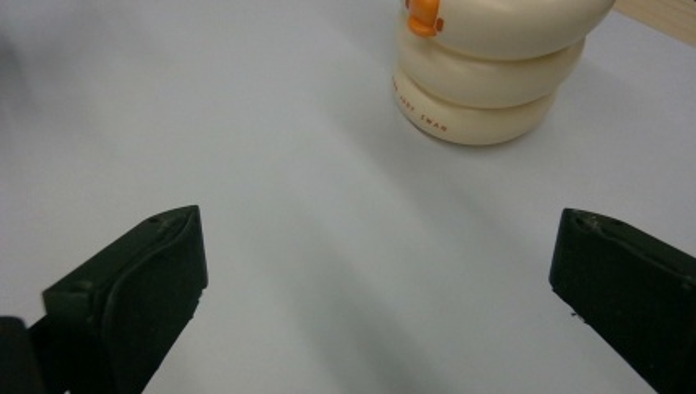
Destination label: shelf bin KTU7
**Question:** Looking at this photo, what's the depth of point (84, 46)? A rough figure will do.
**Answer:** 307mm.

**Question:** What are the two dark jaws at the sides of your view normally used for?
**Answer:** Gripping and holding objects

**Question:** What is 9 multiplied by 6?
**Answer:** 54

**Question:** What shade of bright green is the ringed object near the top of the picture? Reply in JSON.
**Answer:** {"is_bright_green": false, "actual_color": "cream"}

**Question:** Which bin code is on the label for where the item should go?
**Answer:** KTU7

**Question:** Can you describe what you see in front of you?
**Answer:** A cream, ringed object with a small orange part sits on a pale, smooth surface, with two dark gripper jaws at the lower left and right.

**Question:** Calculate the distance from point (325, 370) to the cream ringed cup at (493, 74). A rough figure will do.
**Answer:** 164mm.

